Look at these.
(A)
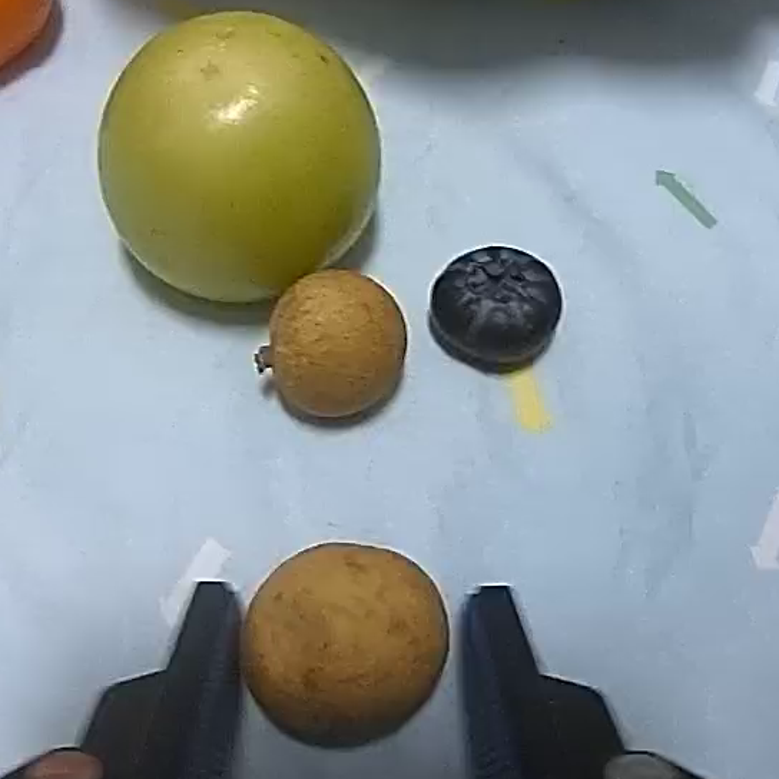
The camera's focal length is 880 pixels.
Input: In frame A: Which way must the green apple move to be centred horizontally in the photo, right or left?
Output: Right.
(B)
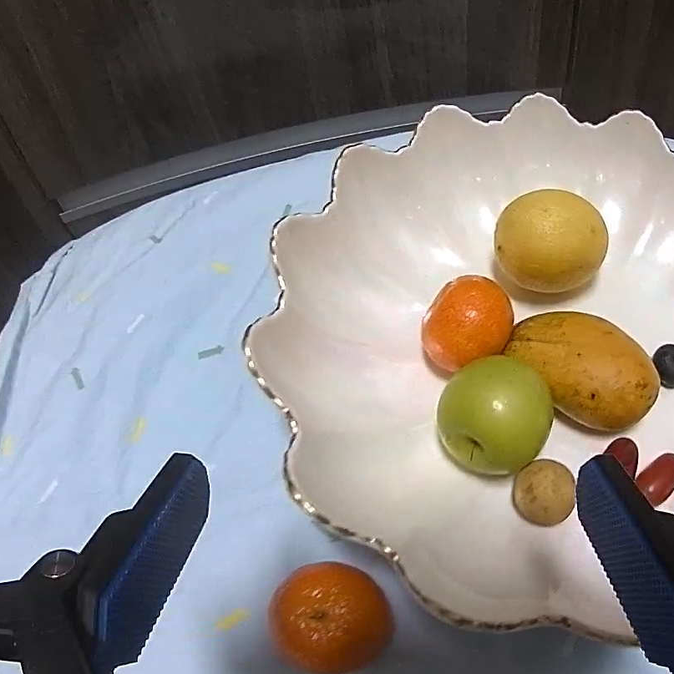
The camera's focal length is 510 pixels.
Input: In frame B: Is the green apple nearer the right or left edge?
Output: Right.
